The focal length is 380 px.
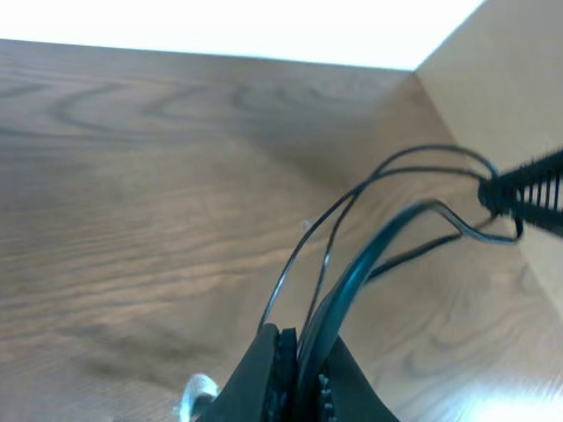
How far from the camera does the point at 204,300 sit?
0.42 meters

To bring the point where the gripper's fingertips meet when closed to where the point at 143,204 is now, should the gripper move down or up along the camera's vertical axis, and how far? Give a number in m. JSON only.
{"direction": "up", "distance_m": 0.041}

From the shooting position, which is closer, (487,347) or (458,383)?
(458,383)

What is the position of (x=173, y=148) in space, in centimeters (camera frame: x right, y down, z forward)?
(-13.8, -8.0, 49.1)

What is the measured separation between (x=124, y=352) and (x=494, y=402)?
1.804ft

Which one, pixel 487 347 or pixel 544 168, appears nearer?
pixel 544 168

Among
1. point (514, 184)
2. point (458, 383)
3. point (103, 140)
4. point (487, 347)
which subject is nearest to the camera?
point (514, 184)

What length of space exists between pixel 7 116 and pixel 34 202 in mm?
102

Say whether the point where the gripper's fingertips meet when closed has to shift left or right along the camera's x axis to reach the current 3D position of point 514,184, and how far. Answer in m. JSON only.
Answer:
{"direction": "right", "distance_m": 0.155}

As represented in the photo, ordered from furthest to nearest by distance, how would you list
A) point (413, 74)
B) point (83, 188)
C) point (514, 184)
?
point (413, 74) → point (83, 188) → point (514, 184)

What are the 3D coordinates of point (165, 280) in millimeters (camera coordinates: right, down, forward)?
(-124, 75, 414)

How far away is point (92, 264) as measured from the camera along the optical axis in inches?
15.19

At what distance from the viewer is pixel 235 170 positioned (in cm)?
52.5

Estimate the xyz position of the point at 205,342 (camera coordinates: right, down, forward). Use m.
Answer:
(-0.080, 0.139, 0.405)

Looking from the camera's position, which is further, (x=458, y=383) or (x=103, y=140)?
(x=458, y=383)

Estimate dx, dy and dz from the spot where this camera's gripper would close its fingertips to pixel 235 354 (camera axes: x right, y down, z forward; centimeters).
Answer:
(-5.3, 12.2, 32.0)

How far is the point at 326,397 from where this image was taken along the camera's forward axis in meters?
0.06

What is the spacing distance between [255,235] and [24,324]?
255 mm

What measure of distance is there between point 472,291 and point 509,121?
38.2 centimetres

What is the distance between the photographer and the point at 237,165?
1.740 ft

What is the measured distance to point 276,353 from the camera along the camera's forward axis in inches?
3.04

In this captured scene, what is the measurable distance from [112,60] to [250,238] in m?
0.29

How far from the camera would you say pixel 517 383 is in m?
0.62

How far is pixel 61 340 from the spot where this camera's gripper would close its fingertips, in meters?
0.33

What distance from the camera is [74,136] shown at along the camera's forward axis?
1.426 ft

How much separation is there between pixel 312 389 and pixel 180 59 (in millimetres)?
576

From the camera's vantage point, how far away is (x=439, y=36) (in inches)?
33.30
